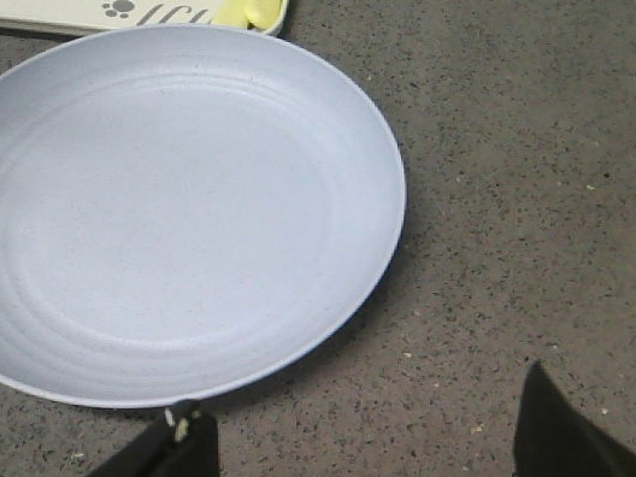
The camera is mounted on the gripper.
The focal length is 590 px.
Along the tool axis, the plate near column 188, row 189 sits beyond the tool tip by 213 mm.
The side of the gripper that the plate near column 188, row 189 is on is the left.
